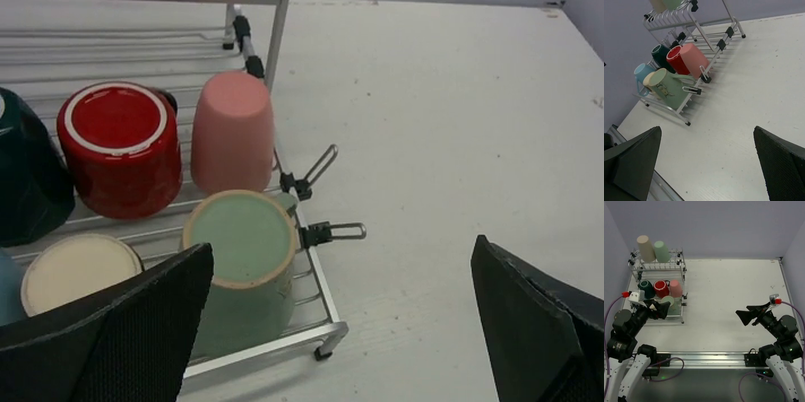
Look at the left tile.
(1) How long is the red mug at (119,145) in actual size? (in centimetres) Leave out the unit.
Solution: 11.3
(2) Distance of the pink cup at (232,131) from the lens? (in centimetres) Leave out the unit.
Solution: 34.8
(3) Estimate depth: the red mug at (119,145). (in centimetres) Leave out the unit.
Solution: 32.1
